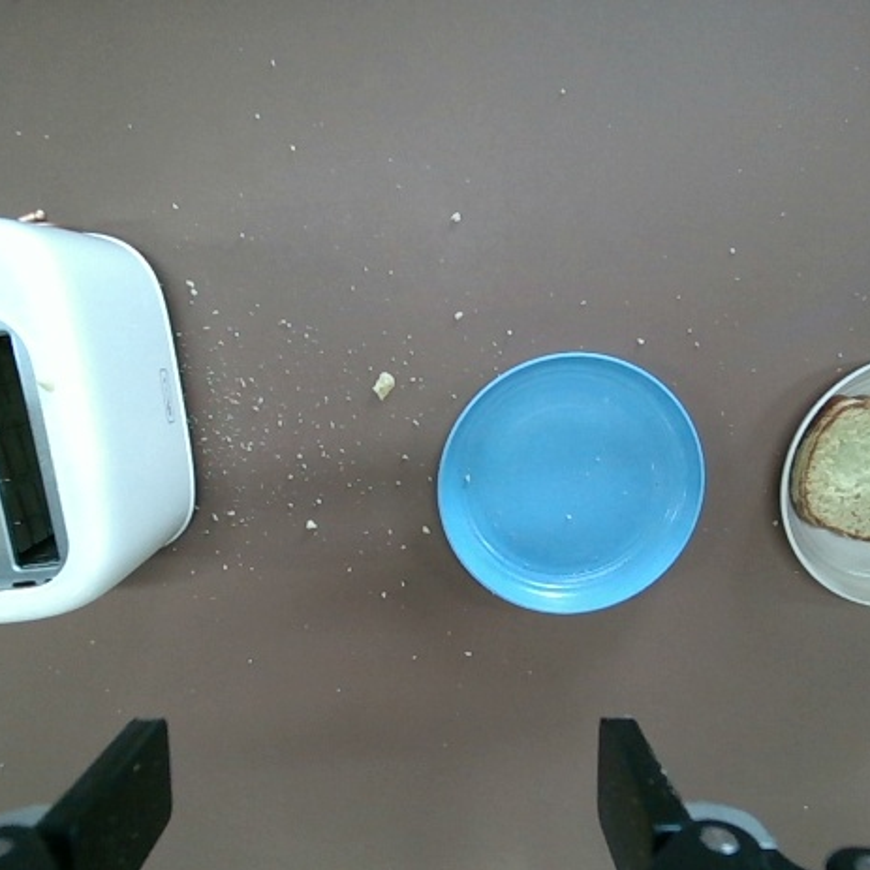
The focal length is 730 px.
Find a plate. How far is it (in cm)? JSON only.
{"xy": [570, 468], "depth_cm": 55.1}
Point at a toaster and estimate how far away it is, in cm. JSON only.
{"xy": [40, 320], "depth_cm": 37.2}
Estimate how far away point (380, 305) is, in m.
0.532
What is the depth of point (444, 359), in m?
0.541
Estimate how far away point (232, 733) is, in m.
0.598
